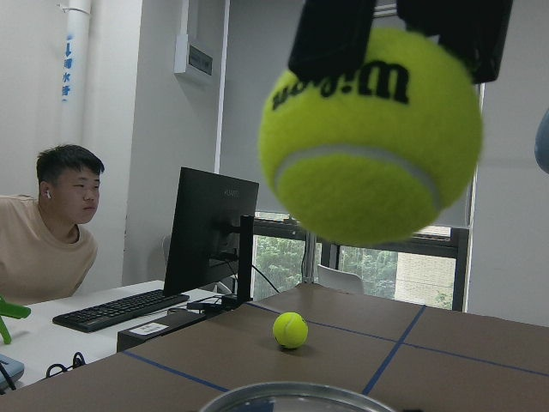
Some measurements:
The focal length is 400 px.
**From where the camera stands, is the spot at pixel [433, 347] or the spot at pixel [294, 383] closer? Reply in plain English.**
The spot at pixel [294, 383] is in front.

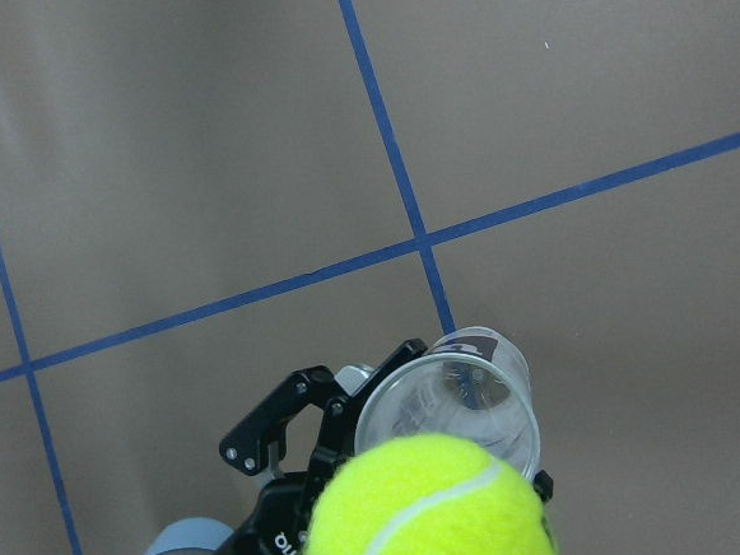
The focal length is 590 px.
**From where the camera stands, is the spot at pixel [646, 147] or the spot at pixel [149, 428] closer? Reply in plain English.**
The spot at pixel [646, 147] is in front.

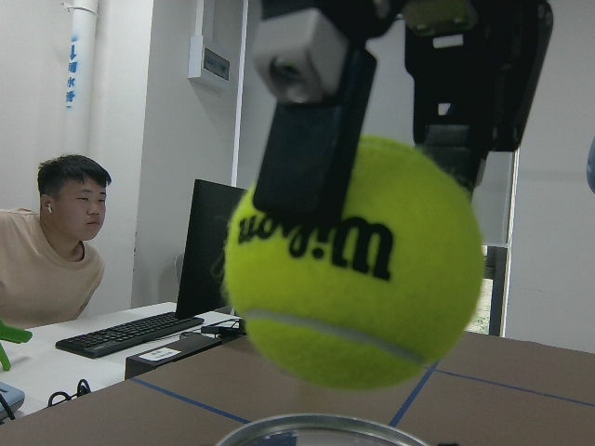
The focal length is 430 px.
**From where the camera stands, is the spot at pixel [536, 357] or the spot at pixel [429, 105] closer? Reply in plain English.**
The spot at pixel [429, 105] is in front.

